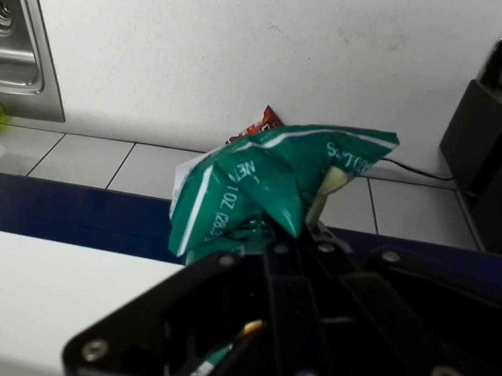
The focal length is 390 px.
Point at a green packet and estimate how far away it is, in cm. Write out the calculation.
Position in the image: (257, 178)
Opposite edges: (263, 131), (297, 235)
Size in the image = √((297 − 263)² + (235 − 131)²) = 109 px
Actual size ≈ 4.0 cm
Depth = focal length × actual size / size in the image = 390 × 4.0 / 109 = 14.3 cm
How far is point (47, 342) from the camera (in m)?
0.419
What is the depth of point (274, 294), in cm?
9.8
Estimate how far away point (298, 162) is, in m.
0.137
